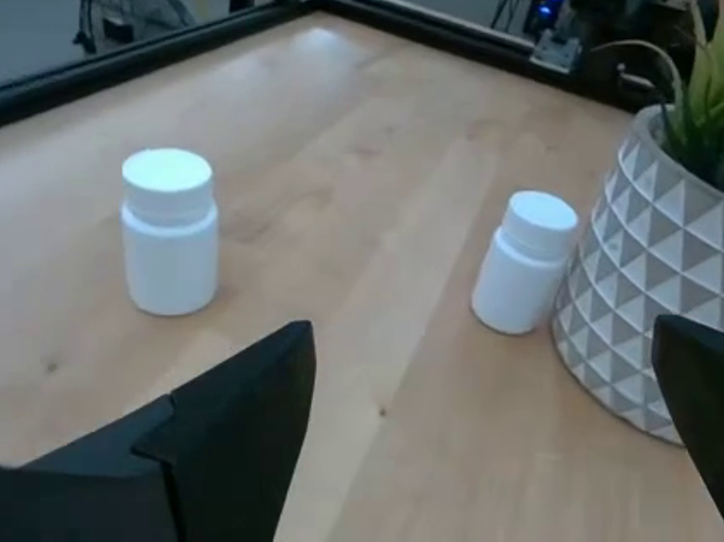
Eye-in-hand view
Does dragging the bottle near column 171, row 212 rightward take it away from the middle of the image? No
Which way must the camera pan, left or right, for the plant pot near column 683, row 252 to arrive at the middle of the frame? Right
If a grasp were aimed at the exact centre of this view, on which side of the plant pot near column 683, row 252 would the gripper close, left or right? Left
